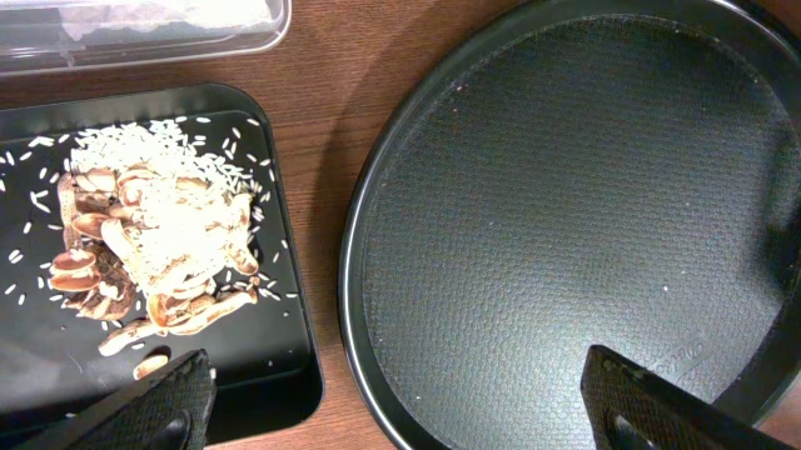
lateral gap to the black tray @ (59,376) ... 20.2cm to the left.
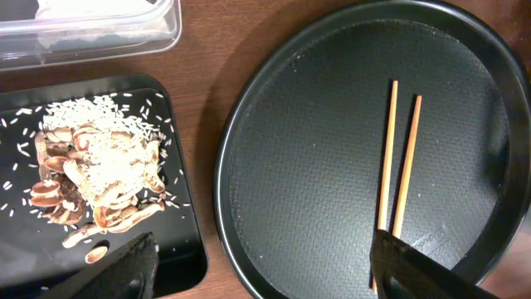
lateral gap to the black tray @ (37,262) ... 20.9cm to the left.
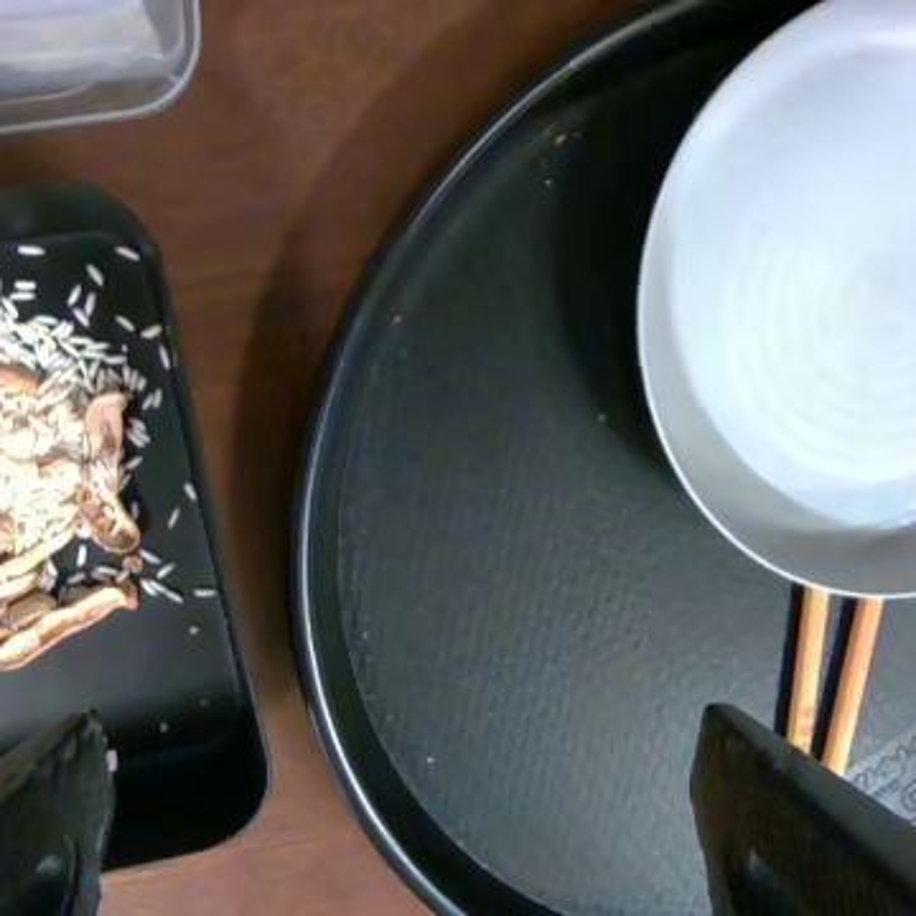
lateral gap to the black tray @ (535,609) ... 4.3cm to the right.
